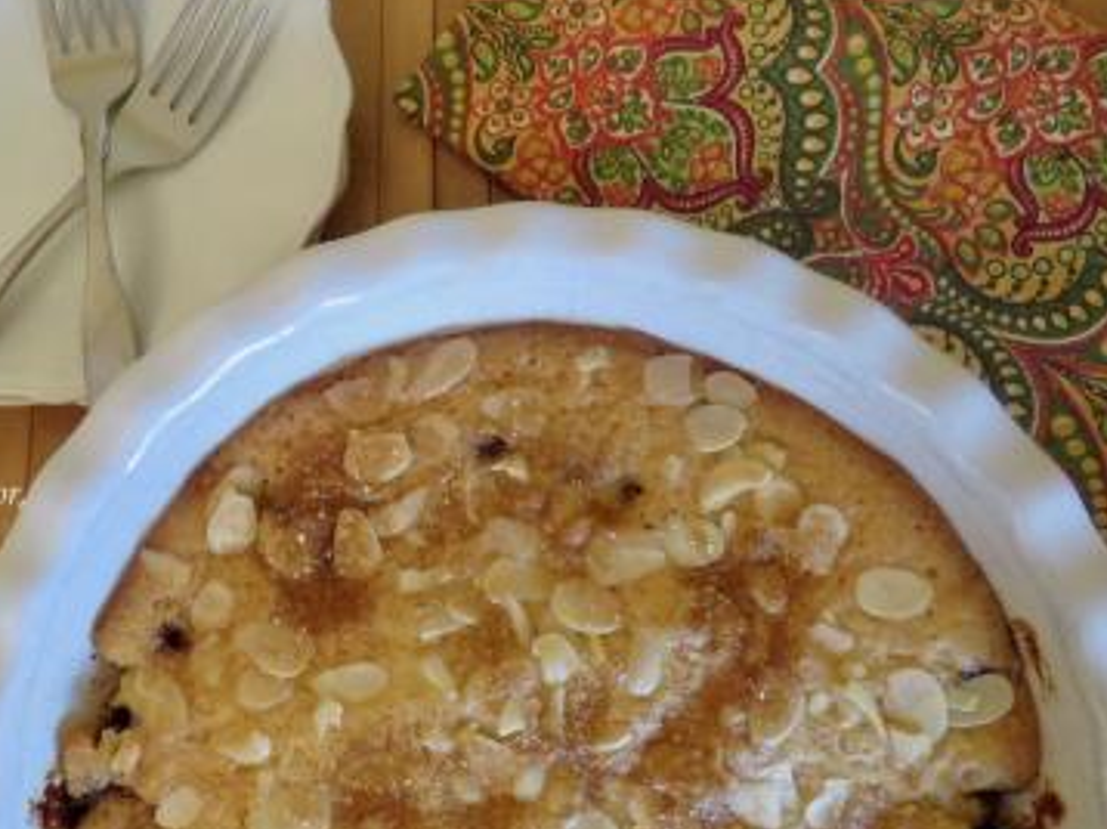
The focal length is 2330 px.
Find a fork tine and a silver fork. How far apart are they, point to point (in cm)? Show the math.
Fork tine: at (233, 72), depth: about 76.2 cm
Silver fork: at (88, 94), depth: about 76.2 cm
Gap across the image: about 4.8 cm
Depth gap = 76.2 - 76.2 = 0.0 cm
Distance = sqrt(gap across the image^2 + depth gap^2) = sqrt(4.8^2 + 0.0^2) = 4.8 cm
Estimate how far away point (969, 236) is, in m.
0.738
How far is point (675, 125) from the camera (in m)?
0.758
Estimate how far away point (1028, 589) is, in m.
0.649
